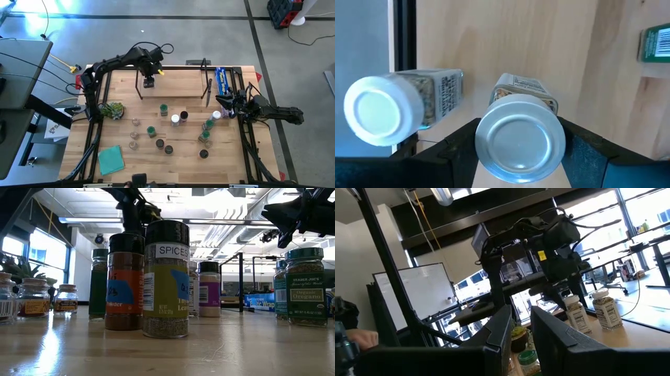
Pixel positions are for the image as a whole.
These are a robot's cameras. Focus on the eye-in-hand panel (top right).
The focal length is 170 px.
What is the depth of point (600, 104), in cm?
24.1
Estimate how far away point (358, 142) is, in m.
0.294
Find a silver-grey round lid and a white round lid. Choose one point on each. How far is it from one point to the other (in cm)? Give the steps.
Silver-grey round lid: pixel (519, 137), depth ≈ 8.5 cm
White round lid: pixel (383, 109), depth ≈ 10.4 cm
Offset across the image ≈ 8.3 cm
Depth offset = 10.4 − 8.5 = 1.9 cm
Total distance = √(offset across the image² + depth offset²) = √(8.3² + 1.9²) = 8.5 cm
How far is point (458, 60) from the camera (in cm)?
20.1
